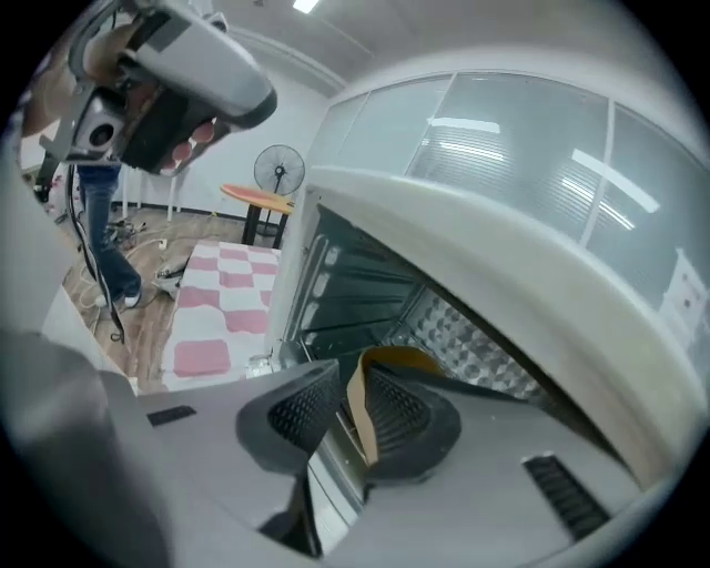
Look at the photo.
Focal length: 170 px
Is it the case that the surface at column 365, row 326 lies farther from the camera than the surface at column 235, row 265? (yes/no)
No

Depth order question: does the surface at column 241, row 225 come after the surface at column 242, row 310 going away from the camera? (yes/no)
Yes

What's the z-distance of the surface at column 397, row 159 from the camera in centimetres? Just the number.
105.2

please estimate depth for the surface at column 307, row 161
Answer in centimetres. Just the number.
226.5

